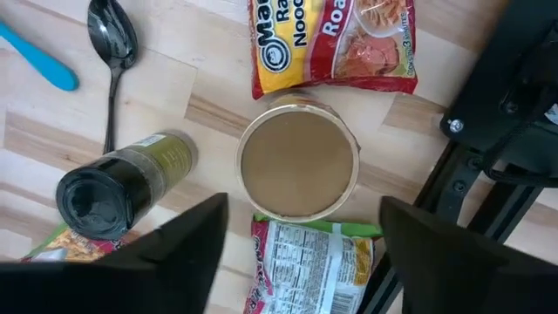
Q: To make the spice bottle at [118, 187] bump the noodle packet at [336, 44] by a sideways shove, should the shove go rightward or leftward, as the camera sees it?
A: rightward
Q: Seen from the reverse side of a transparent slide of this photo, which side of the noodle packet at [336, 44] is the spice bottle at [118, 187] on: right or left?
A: right
